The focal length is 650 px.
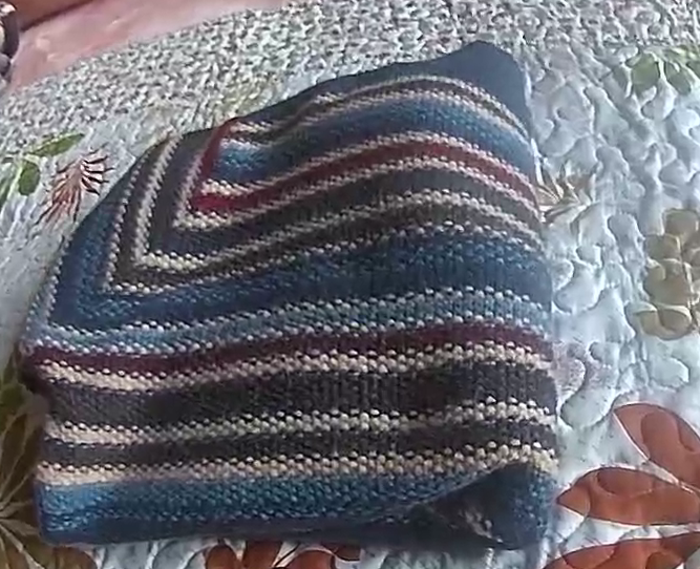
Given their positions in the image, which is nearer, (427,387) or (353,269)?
(427,387)

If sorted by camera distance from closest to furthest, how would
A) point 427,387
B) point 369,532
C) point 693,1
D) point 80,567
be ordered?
point 427,387
point 369,532
point 80,567
point 693,1

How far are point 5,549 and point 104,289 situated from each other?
0.17 metres

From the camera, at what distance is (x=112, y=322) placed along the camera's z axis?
0.30 m

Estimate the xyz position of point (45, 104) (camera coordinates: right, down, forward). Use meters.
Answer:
(-0.357, -0.217, 0.663)

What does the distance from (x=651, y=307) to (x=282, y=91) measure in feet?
1.14

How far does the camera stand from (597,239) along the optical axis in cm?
32.9

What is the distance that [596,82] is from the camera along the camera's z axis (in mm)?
419

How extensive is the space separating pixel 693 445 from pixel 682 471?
0.01 meters

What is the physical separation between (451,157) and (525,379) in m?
0.11

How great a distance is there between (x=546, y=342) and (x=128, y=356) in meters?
0.18

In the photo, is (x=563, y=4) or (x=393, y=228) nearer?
(x=393, y=228)

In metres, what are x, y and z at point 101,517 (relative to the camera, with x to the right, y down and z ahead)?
(-0.119, 0.097, 0.268)

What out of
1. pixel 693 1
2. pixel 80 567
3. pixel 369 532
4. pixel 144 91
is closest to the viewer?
pixel 369 532

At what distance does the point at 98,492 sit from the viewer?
0.27 meters

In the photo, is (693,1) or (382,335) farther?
(693,1)

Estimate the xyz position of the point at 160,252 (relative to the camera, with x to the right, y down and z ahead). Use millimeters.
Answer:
(-100, -20, 328)

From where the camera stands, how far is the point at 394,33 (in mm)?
541

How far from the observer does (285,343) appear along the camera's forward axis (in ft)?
0.87

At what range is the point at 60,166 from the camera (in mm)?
562

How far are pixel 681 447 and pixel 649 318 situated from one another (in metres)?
0.07

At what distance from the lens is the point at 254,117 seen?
0.39 metres

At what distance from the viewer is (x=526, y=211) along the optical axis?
0.29m
